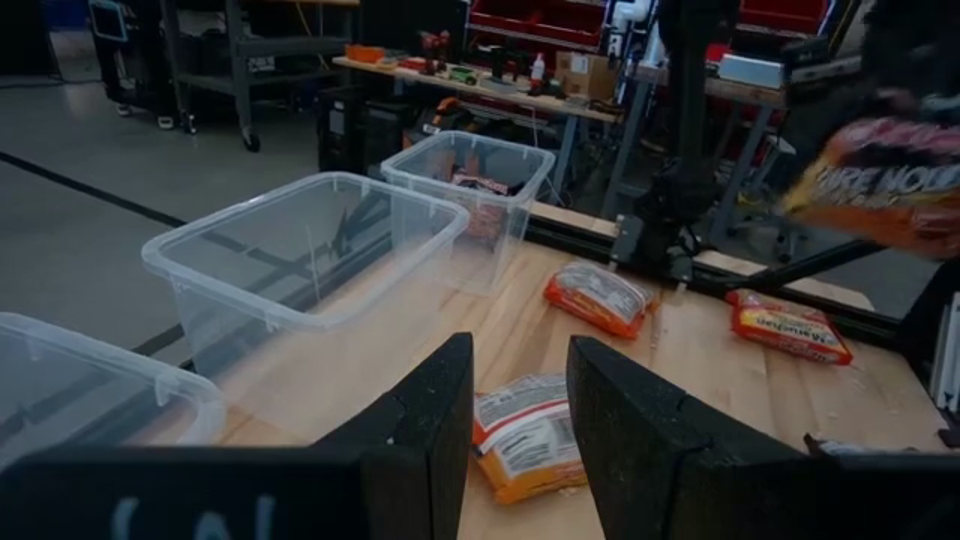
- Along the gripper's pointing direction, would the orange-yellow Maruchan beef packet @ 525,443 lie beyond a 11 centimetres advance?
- Yes
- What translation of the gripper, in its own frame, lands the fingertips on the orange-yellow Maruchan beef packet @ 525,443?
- Right by 2.3 centimetres; down by 20.3 centimetres; forward by 22.1 centimetres
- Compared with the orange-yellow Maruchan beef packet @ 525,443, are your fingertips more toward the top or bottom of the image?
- Top
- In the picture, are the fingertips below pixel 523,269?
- Yes
